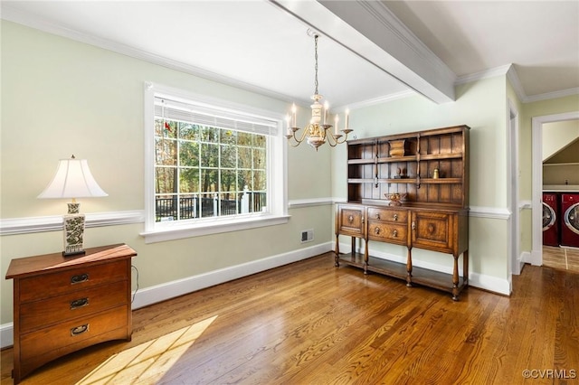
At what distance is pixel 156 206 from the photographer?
2.87m

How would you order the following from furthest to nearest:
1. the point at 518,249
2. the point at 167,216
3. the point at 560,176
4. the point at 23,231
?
the point at 560,176
the point at 518,249
the point at 167,216
the point at 23,231

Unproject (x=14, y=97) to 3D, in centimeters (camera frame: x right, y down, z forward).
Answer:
(-202, -70, 200)

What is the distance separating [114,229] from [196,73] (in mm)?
1777

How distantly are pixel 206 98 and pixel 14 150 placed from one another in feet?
5.51

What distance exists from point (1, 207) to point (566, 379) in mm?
3925

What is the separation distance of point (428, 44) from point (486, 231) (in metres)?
2.11

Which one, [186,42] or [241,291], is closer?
[186,42]

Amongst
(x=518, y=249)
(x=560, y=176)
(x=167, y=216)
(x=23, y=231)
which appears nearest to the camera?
(x=23, y=231)

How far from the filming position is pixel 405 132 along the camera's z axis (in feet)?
12.2

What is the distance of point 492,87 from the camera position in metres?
2.99

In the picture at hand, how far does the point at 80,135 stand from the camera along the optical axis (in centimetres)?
228

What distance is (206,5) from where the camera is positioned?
6.19ft

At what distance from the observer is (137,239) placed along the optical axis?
2588 mm

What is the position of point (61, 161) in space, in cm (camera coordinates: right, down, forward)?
(-168, -23, 200)

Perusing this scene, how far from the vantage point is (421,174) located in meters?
3.50

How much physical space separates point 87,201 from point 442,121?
3914 millimetres

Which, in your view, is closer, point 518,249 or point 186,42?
point 186,42

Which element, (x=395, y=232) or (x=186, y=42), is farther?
(x=395, y=232)

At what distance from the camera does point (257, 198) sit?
3822 millimetres

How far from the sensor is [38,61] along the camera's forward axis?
2096 mm

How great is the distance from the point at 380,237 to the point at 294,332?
1736 mm

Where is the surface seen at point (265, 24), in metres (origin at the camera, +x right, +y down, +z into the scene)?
(-0.18, -1.29, 2.10)
